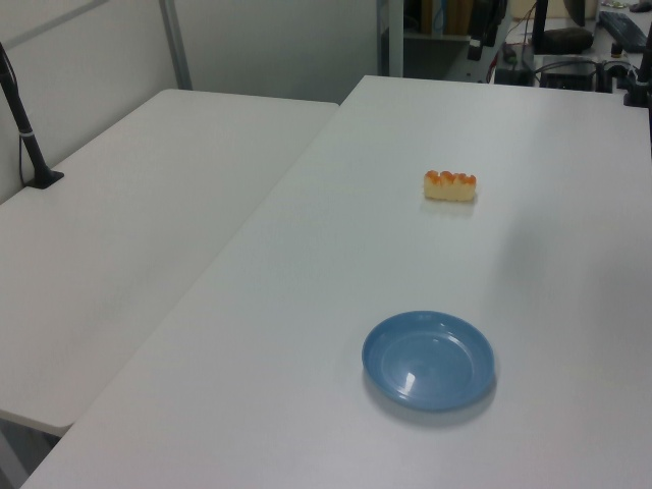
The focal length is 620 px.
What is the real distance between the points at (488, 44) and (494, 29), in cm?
2.9
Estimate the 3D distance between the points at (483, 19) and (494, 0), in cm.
4.8
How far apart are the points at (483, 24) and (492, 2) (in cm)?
4.4
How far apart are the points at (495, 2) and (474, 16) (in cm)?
5.7
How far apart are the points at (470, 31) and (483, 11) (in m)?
0.036
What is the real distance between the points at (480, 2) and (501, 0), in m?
0.078
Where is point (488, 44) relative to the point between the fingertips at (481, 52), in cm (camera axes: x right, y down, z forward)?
2.0, -2.4, 3.0
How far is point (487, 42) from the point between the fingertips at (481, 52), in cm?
4.4
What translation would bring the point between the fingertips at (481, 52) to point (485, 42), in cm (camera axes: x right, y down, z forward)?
1.5, -2.8, 3.0
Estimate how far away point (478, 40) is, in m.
1.032
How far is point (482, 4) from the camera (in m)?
0.991
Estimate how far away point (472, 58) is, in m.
1.061
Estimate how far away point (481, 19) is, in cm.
100.0
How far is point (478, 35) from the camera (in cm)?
101.2
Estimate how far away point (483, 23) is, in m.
1.002
